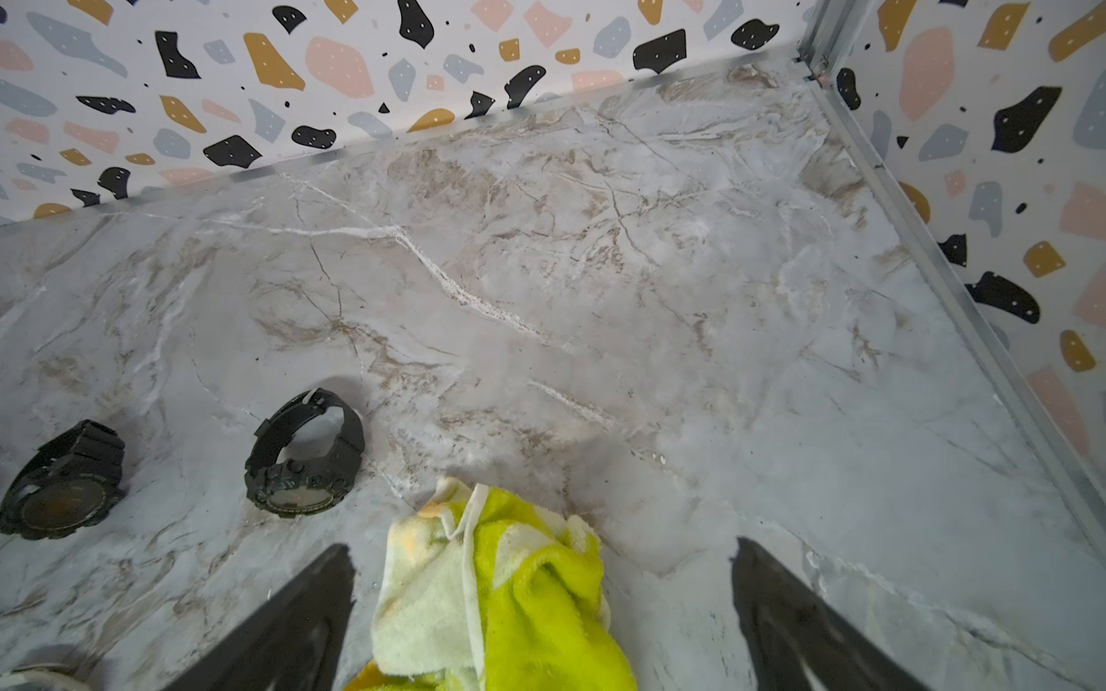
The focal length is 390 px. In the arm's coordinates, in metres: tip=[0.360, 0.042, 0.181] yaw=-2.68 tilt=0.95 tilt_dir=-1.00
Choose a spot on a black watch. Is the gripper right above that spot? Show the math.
Black watch: at (294, 488)
Where the gripper would land: (578, 560)
Gap right in the picture ≈ -0.179 m
Gap up in the picture ≈ 0.036 m
Picture right, in the arm's axes = (cos(yaw), sin(yaw)) = (cos(-2.68), sin(-2.68)) = (-0.895, -0.445)
Picture up, in the arm's axes = (-sin(yaw), cos(yaw)) = (0.445, -0.895)
Move = gap right * picture right + gap up * picture up = -0.179 * (-0.895, -0.445) + 0.036 * (0.445, -0.895) = (0.176, 0.047) m
Goal = tip + move = (0.360, 0.042) + (0.176, 0.047) = (0.536, 0.089) m
Length of the move = sqrt(0.176^2 + 0.047^2) = 0.182 m
Lined up (within 0.02 m)? 0.182 >= 0.02, so no
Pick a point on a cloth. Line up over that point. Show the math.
Cloth: at (493, 615)
Where the gripper would land: (578, 560)
Gap right in the picture ≈ -0.039 m
Gap up in the picture ≈ -0.021 m
Picture right, in the arm's axes = (cos(yaw), sin(yaw)) = (cos(-2.68), sin(-2.68)) = (-0.895, -0.445)
Picture up, in the arm's axes = (-sin(yaw), cos(yaw)) = (0.445, -0.895)
Move = gap right * picture right + gap up * picture up = -0.039 * (-0.895, -0.445) + (-0.021) * (0.445, -0.895) = (0.026, 0.036) m
Goal = tip + move = (0.360, 0.042) + (0.026, 0.036) = (0.386, 0.078) m
Length of the move = sqrt(0.026^2 + 0.036^2) = 0.044 m
Lined up before moving (within 0.02 m)? 0.044 >= 0.02, so no
